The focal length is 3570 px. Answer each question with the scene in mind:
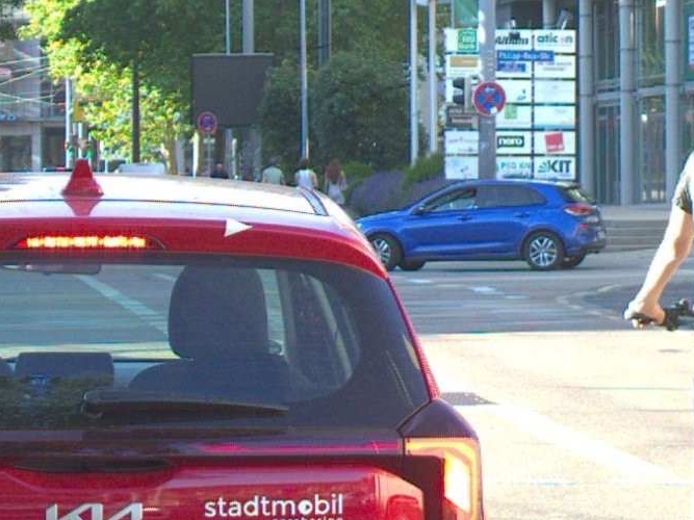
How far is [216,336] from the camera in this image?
651 centimetres

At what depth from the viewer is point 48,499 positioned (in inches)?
249

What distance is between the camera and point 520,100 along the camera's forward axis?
2423 inches

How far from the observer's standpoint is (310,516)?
20.9 feet

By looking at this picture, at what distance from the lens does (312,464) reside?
6409 millimetres

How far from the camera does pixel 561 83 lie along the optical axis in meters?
70.2

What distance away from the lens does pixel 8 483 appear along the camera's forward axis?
20.7 ft
